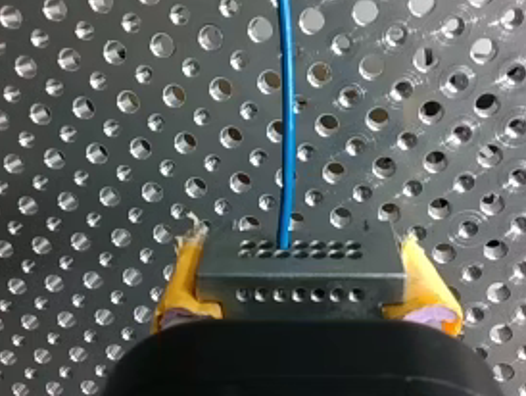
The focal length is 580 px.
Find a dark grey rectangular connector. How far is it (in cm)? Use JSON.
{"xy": [329, 279], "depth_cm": 10.9}
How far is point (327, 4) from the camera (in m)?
0.213
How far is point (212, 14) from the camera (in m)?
0.221
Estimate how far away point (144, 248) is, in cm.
26.2
